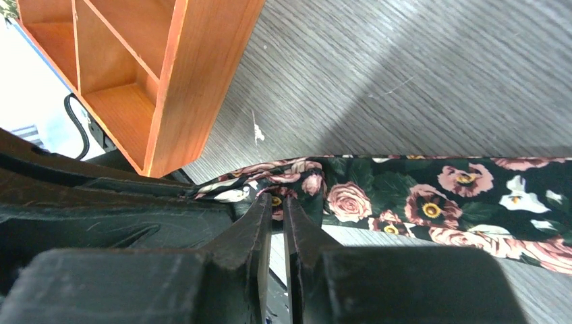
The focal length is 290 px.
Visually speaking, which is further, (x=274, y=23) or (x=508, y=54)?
(x=274, y=23)

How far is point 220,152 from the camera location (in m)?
0.221

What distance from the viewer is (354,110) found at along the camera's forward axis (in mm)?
142

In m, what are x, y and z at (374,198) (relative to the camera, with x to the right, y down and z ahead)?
(0.044, 0.016, 0.137)

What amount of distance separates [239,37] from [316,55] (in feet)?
0.143

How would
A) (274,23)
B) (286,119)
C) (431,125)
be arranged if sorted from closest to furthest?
(431,125), (274,23), (286,119)

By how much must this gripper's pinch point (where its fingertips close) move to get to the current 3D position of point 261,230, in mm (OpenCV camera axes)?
(-4, 4, -51)

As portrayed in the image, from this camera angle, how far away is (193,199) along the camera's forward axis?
0.452 ft

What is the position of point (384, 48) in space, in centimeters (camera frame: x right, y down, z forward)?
(4.3, -4.9, 12.2)

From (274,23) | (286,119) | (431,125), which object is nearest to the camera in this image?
(431,125)

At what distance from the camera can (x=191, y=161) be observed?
25.1 centimetres

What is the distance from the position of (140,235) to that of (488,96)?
0.487ft

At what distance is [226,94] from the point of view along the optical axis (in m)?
0.191

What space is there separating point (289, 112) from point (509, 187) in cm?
10.7

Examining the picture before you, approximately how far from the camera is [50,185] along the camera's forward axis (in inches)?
3.96

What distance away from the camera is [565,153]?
0.101m

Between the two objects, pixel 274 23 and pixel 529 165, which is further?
pixel 274 23

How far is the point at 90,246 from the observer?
11.4 centimetres

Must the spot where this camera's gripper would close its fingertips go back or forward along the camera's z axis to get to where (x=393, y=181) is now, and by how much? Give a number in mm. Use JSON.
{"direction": "back", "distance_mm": 18}

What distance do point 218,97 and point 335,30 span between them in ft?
0.288

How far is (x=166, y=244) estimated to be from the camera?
5.25 inches

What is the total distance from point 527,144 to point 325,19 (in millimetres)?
96

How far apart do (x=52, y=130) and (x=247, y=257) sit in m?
0.542

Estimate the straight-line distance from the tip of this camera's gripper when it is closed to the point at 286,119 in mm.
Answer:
50

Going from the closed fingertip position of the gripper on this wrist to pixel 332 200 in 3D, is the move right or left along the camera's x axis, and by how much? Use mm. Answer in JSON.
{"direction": "right", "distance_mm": 28}

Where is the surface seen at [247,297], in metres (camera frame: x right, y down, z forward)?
(-0.008, 0.029, 0.064)

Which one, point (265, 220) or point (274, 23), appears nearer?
point (265, 220)
